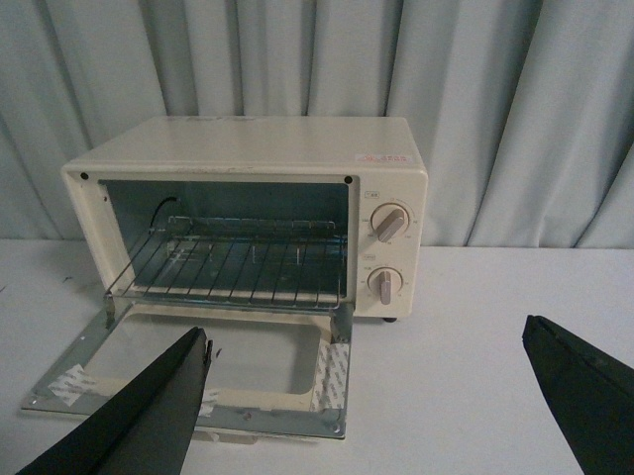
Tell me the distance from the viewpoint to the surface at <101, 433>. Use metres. About 0.065 m.
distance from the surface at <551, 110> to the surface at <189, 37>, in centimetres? About 45.6 cm.
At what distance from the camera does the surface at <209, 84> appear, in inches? About 20.2 in.
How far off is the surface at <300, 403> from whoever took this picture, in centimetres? About 38.1 cm.
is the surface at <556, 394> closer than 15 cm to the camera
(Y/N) Y.
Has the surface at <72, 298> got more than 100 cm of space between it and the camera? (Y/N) N.
